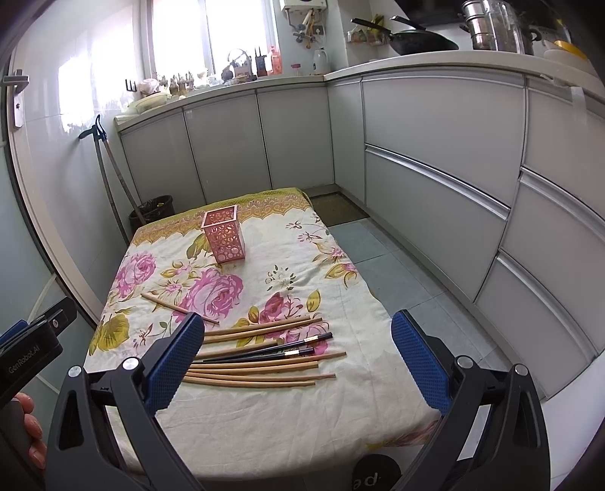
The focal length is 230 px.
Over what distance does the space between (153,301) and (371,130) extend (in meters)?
0.986

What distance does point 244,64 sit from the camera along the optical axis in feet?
4.216

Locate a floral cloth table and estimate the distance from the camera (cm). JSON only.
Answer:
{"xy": [265, 427], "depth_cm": 21.9}

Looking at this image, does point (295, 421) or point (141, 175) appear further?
point (141, 175)

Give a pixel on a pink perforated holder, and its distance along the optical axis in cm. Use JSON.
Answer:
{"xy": [224, 236], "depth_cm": 47.6}

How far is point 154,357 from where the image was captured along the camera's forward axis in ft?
0.237

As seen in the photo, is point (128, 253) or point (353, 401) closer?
point (353, 401)

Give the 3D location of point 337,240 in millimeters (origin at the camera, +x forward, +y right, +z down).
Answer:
(1088, 183, -47)

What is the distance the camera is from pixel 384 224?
103.7cm

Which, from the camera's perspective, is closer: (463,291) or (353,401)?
(353,401)

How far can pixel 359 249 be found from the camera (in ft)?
3.300

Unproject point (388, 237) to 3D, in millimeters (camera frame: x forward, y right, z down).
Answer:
(1051, 429, -59)

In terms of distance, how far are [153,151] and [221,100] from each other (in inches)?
18.12

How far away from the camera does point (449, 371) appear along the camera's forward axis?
0.063 metres

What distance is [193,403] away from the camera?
0.246 m

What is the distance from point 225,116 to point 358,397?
1.289 meters

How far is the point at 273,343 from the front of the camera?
0.324 m

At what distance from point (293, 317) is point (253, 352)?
8.8cm

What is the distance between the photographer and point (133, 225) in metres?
0.950
